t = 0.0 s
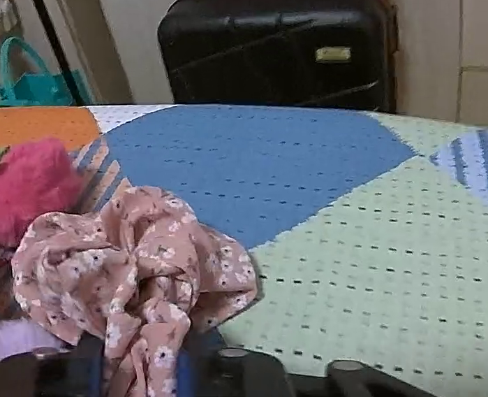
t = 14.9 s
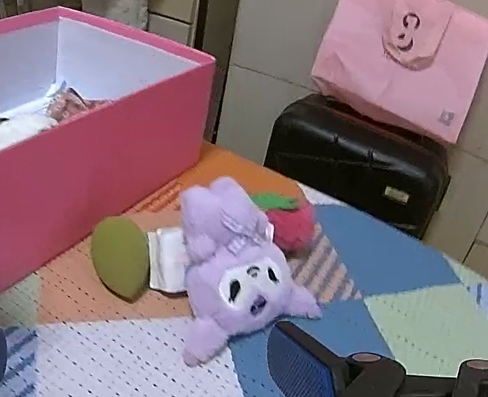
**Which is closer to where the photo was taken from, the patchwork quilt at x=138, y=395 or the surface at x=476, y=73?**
The patchwork quilt at x=138, y=395 is the nearer one.

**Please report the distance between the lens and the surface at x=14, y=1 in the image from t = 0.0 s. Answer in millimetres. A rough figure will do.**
It's about 1142 mm away.

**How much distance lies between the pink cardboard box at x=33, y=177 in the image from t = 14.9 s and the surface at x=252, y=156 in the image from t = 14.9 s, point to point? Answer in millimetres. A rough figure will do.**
About 1036 mm, straight-line.

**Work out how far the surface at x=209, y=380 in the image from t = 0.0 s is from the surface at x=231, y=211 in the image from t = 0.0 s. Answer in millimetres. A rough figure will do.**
Looks like 120 mm.

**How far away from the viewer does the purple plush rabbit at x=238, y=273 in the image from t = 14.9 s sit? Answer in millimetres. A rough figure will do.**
About 328 mm from the camera.

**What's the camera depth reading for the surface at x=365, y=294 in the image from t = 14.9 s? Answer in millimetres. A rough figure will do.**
The surface at x=365, y=294 in the image from t = 14.9 s sits about 410 mm away.

